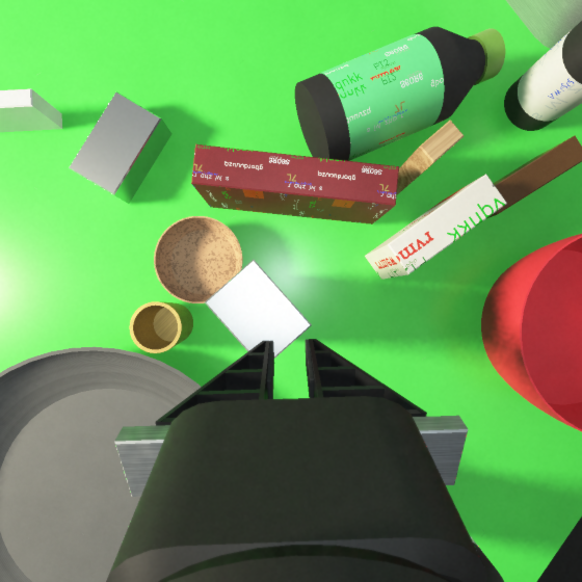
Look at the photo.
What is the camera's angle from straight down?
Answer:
2 deg.
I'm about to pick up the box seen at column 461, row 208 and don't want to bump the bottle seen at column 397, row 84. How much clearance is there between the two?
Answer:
49 mm.
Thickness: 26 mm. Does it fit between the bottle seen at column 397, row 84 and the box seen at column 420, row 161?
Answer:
No.
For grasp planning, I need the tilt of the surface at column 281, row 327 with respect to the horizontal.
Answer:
0 deg.
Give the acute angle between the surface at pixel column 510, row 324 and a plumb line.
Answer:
2 deg.
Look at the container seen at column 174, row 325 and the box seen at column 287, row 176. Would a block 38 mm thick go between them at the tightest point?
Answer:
Yes.
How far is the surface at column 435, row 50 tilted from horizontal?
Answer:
5 deg.
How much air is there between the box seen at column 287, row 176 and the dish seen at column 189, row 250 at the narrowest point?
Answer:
12 mm.
